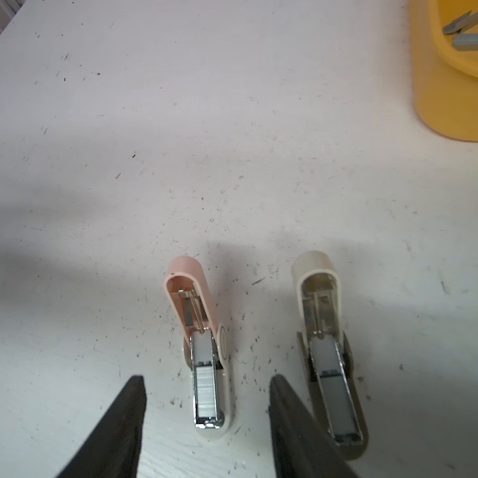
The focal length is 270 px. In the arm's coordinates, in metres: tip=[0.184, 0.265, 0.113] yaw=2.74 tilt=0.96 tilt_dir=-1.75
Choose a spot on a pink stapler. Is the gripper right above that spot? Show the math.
Pink stapler: at (204, 359)
Where the gripper would land: (250, 382)
Gap right in the picture ≈ -0.026 m
Gap up in the picture ≈ 0.013 m
Picture right, in the arm's axes = (cos(yaw), sin(yaw)) = (cos(2.74), sin(2.74)) = (-0.920, 0.391)
Picture up, in the arm's axes = (-sin(yaw), cos(yaw)) = (-0.391, -0.920)
Move = gap right * picture right + gap up * picture up = -0.026 * (-0.920, 0.391) + 0.013 * (-0.391, -0.920) = (0.019, -0.022) m
New position = tip + move = (0.184, 0.265) + (0.019, -0.022) = (0.203, 0.243) m
Length of the move = sqrt(0.019^2 + (-0.022)^2) = 0.029 m
Lined up (within 0.02 m)? 0.029 >= 0.02, so no
